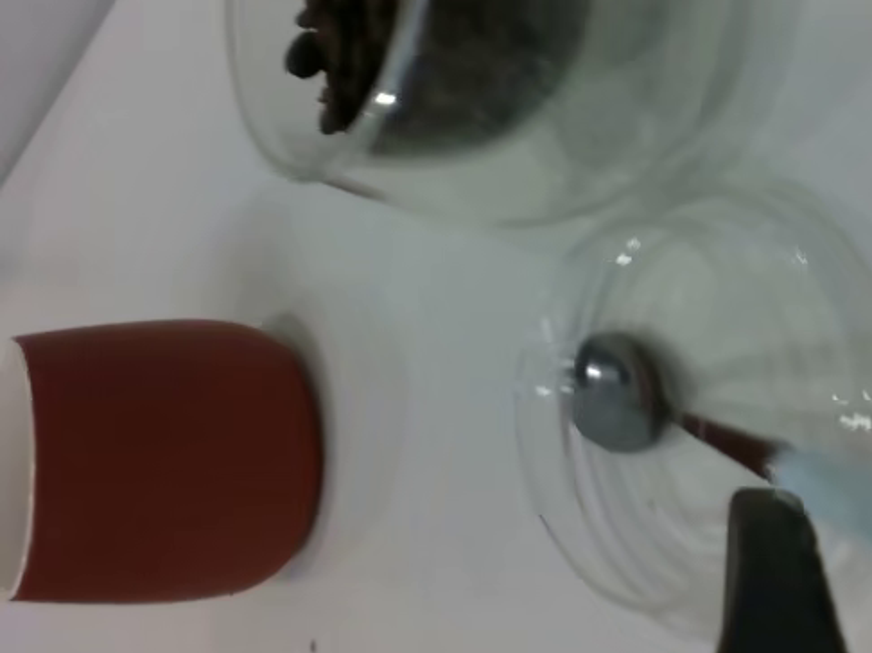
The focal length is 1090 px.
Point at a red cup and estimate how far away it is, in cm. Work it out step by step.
Pixel: (162, 444)
Edges: (161, 323), (161, 601)
Span in pixels = 601 - 323 = 278 px
Real span ≈ 8.6 cm
Distance from the camera = focal length · real span / span in pixels = 1090 · 8.6 / 278 = 33.7 cm
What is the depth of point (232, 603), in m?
0.413
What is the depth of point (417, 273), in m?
0.315
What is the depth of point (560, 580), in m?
0.255
